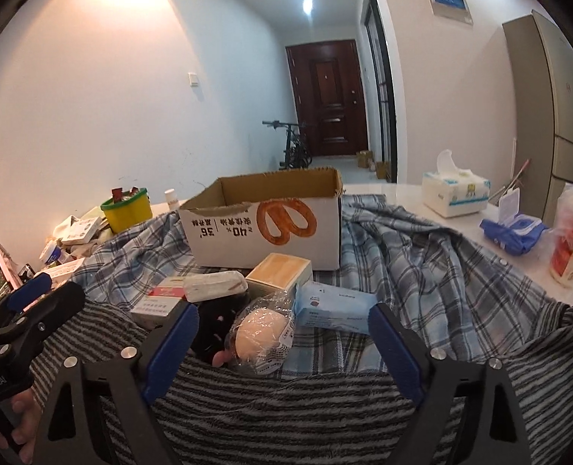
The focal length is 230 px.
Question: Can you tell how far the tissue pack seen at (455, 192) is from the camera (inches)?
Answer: 12.9 inches

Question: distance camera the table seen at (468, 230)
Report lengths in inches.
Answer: 12.4 inches

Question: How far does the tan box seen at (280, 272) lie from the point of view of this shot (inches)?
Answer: 8.9 inches

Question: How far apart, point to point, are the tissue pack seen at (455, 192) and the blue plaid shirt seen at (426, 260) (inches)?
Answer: 7.2 inches

